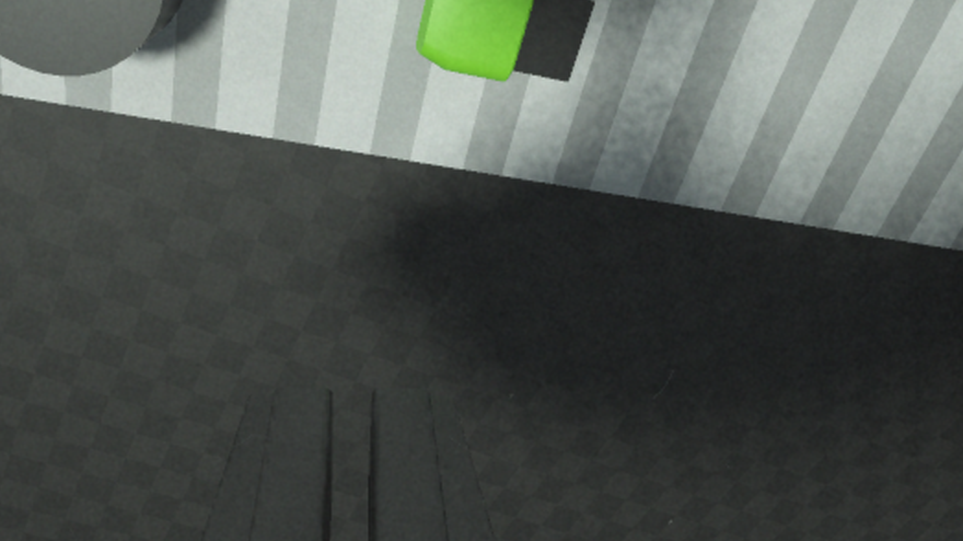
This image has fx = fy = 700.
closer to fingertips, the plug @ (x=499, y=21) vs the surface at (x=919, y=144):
The plug @ (x=499, y=21)
